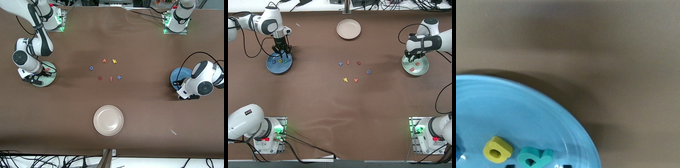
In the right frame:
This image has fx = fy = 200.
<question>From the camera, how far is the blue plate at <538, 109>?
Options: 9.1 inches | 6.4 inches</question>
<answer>6.4 inches</answer>
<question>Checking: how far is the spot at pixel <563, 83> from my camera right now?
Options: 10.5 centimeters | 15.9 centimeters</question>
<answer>15.9 centimeters</answer>
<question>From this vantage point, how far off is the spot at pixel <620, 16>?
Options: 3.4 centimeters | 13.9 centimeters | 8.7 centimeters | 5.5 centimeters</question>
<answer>13.9 centimeters</answer>
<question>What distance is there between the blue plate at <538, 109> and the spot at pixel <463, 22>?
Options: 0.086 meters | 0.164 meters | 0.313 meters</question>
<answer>0.086 meters</answer>
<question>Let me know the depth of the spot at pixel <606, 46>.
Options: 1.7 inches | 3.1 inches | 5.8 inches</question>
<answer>5.8 inches</answer>
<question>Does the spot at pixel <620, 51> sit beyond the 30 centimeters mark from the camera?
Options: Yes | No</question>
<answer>No</answer>
